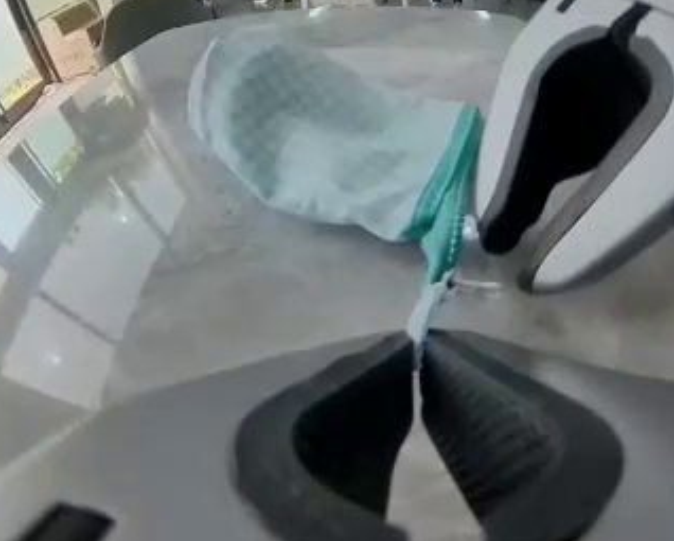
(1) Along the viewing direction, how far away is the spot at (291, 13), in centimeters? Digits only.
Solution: 41
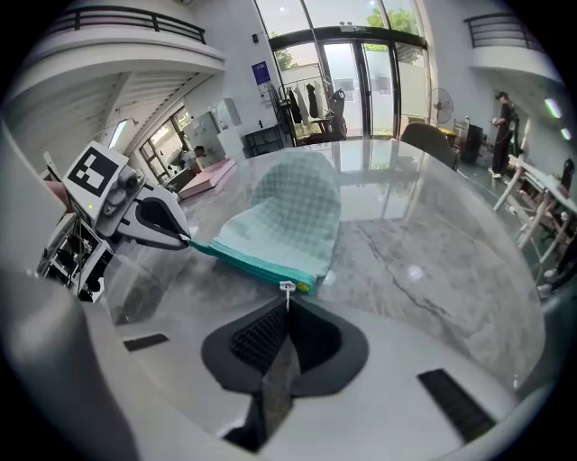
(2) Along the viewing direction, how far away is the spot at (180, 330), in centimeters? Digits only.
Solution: 11
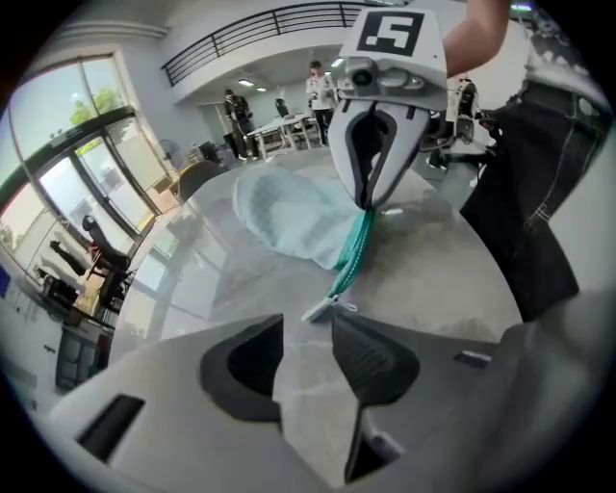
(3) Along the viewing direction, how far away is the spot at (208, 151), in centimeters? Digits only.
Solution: 287
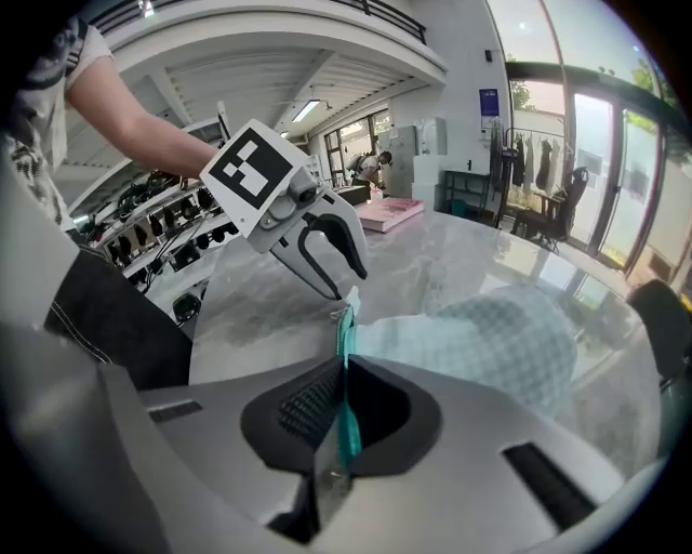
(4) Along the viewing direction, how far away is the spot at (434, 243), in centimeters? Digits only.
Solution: 31
